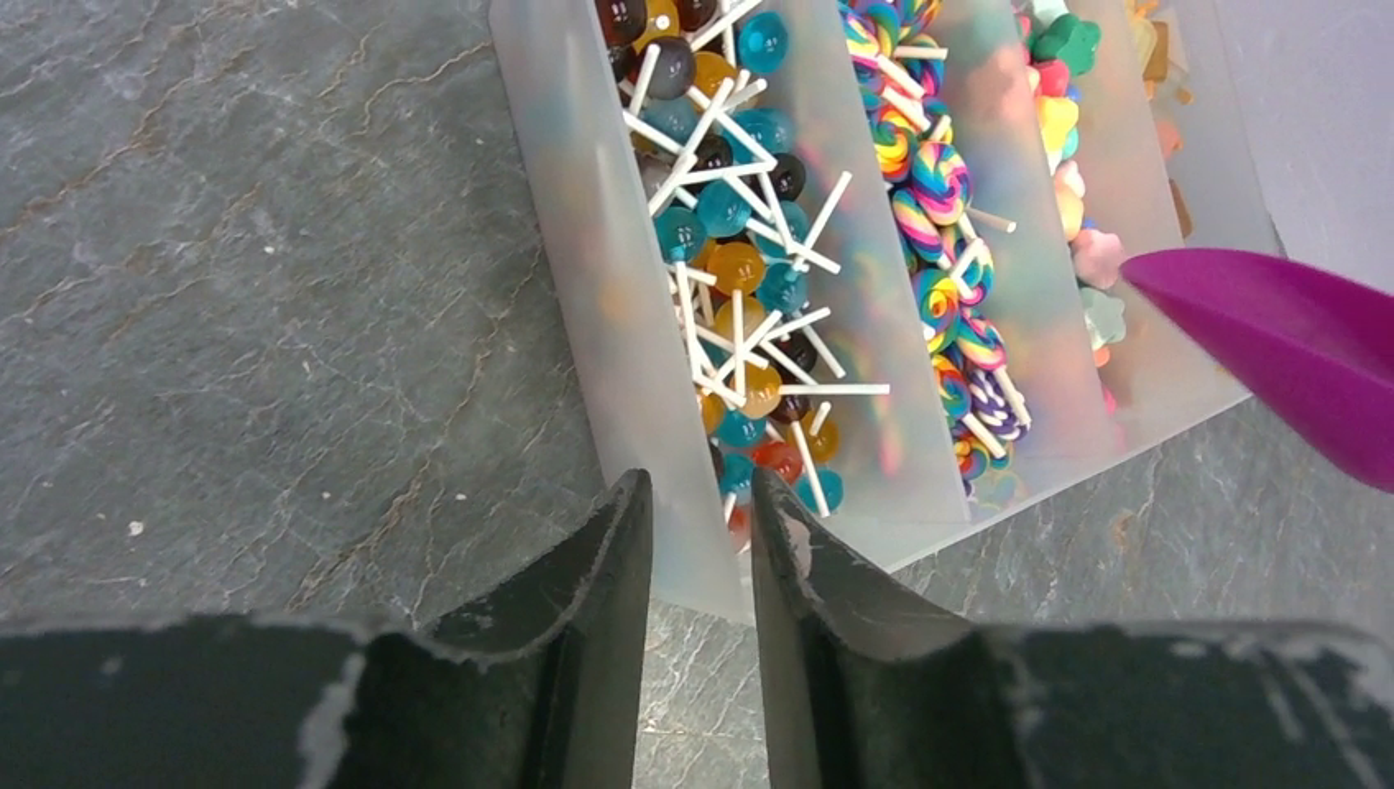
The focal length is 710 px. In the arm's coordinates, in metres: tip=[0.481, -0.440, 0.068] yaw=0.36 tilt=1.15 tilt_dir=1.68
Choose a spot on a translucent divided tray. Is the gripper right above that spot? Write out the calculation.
Translucent divided tray: pixel (908, 513)
Going straight down, the gripper lands at: (699, 485)
Error right in the picture ≈ 0.069 m
Error up in the picture ≈ -0.005 m
Picture right, in the arm's axes = (cos(yaw), sin(yaw)) = (cos(0.36), sin(0.36)) = (0.936, 0.352)
Picture up, in the arm's axes = (-sin(yaw), cos(yaw)) = (-0.352, 0.936)
Move = error right * picture right + error up * picture up = 0.069 * (0.936, 0.352) + (-0.005) * (-0.352, 0.936) = (0.066, 0.020) m
New position = tip + move = (0.481, -0.440) + (0.066, 0.020) = (0.547, -0.420) m
Length of the move = sqrt(0.066^2 + 0.020^2) = 0.069 m
Lined up (within 0.02 m)? 0.069 >= 0.02, so no
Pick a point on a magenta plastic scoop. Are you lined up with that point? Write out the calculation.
Magenta plastic scoop: pixel (1289, 324)
Going straight down, the gripper lands at: (699, 485)
Error right in the picture ≈ 0.179 m
Error up in the picture ≈ 0.050 m
Picture right, in the arm's axes = (cos(yaw), sin(yaw)) = (cos(0.36), sin(0.36)) = (0.936, 0.352)
Picture up, in the arm's axes = (-sin(yaw), cos(yaw)) = (-0.352, 0.936)
Move = error right * picture right + error up * picture up = 0.179 * (0.936, 0.352) + 0.050 * (-0.352, 0.936) = (0.150, 0.110) m
New position = tip + move = (0.481, -0.440) + (0.150, 0.110) = (0.631, -0.330) m
Length of the move = sqrt(0.150^2 + 0.110^2) = 0.186 m
Lined up (within 0.02 m)? 0.186 >= 0.02, so no
